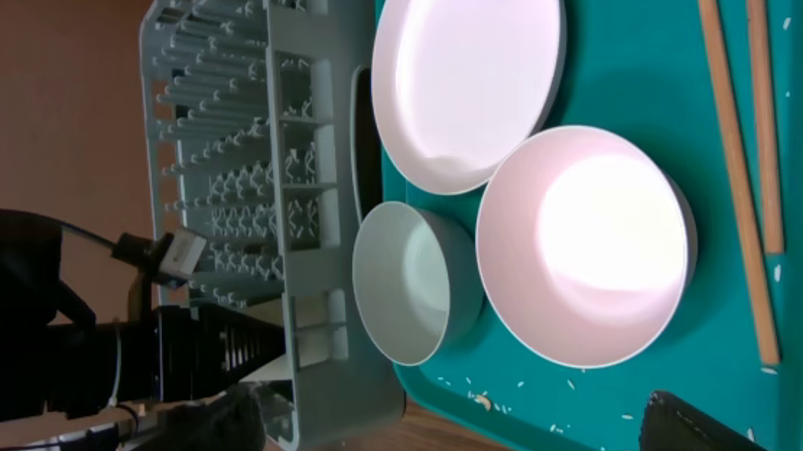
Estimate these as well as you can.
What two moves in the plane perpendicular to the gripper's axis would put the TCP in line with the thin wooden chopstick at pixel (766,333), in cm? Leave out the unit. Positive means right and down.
14.1, 5.2
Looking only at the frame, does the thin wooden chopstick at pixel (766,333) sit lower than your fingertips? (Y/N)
N
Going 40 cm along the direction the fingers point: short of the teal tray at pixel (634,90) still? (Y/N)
N
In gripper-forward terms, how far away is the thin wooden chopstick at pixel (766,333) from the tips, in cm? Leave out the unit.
10.1
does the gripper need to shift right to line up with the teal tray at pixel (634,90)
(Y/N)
Y
